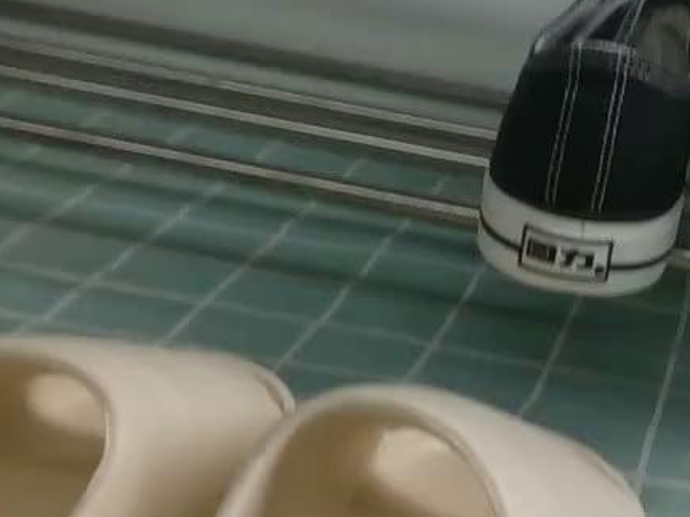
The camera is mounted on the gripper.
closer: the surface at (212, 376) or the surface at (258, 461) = surface at (258, 461)
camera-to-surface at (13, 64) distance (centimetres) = 75.6
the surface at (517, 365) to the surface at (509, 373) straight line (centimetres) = 1.0
